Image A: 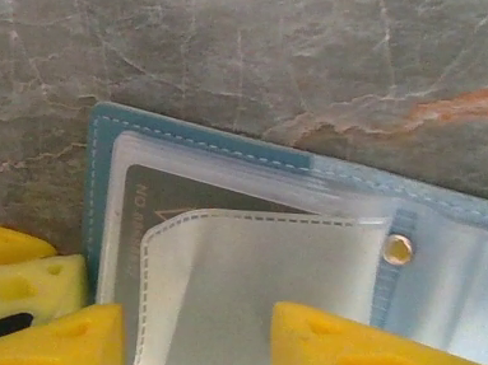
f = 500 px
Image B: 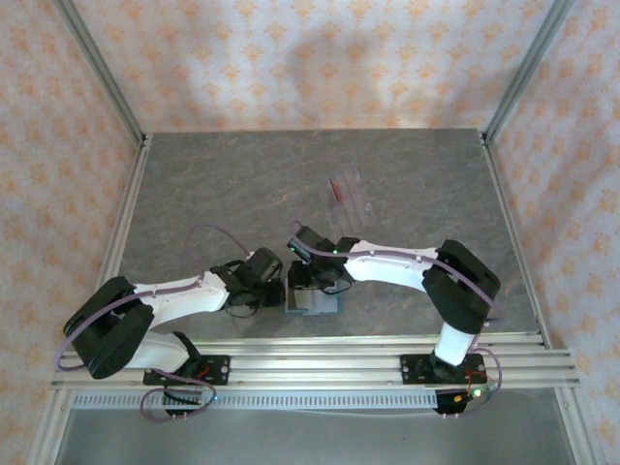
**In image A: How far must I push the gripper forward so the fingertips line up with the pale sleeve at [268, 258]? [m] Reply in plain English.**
Something like 0.023 meters.

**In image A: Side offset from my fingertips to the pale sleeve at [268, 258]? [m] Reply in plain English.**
0.016 meters right.

